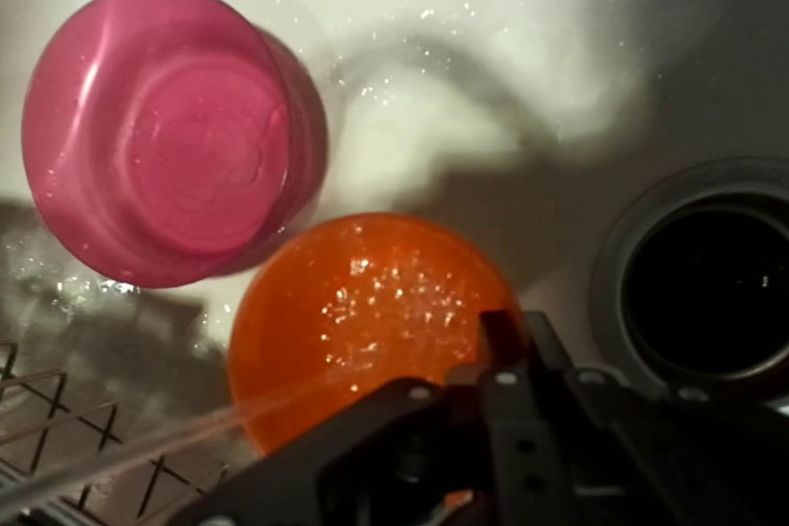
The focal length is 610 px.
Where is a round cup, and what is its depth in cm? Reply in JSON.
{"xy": [176, 145], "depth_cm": 29.2}
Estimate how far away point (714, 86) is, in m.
0.24
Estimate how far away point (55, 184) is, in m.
0.27
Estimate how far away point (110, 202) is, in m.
0.29
